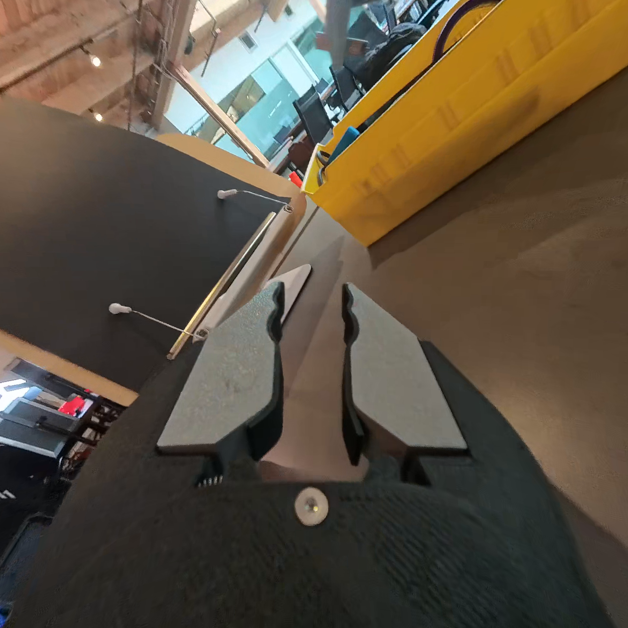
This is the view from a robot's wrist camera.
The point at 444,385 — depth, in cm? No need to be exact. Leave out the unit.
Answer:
8
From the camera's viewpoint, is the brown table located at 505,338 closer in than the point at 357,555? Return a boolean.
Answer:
False
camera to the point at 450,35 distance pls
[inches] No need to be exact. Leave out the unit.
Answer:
13
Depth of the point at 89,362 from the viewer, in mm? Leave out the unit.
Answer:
243
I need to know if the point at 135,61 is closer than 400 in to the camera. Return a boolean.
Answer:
True
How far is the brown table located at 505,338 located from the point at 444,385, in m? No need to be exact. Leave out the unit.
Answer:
0.11
